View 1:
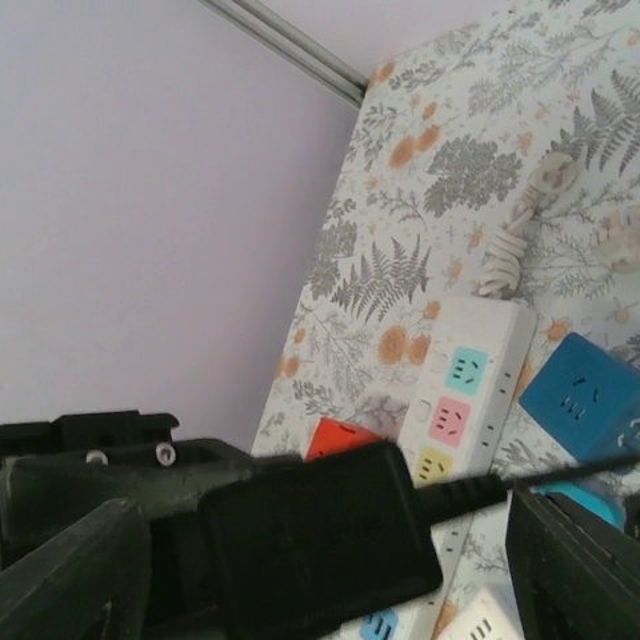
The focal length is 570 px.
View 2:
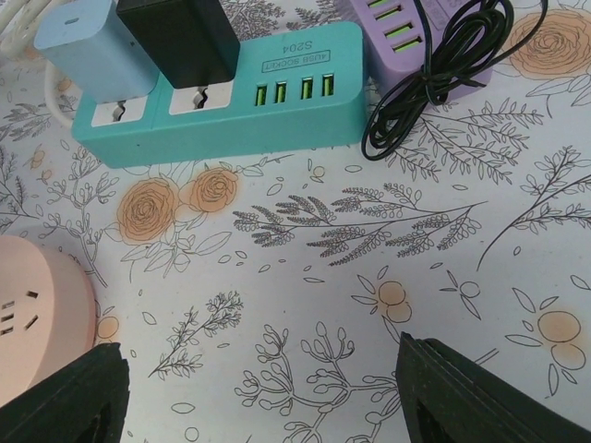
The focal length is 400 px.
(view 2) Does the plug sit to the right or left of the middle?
left
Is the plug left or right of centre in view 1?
right
